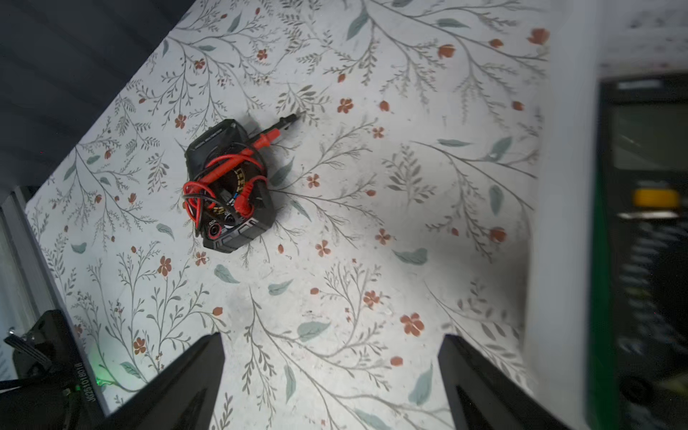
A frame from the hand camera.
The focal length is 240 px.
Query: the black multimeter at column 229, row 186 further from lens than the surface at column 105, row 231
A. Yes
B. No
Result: B
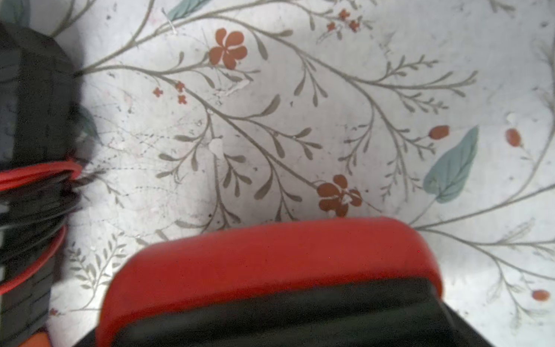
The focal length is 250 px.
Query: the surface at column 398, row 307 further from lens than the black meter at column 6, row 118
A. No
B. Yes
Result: A
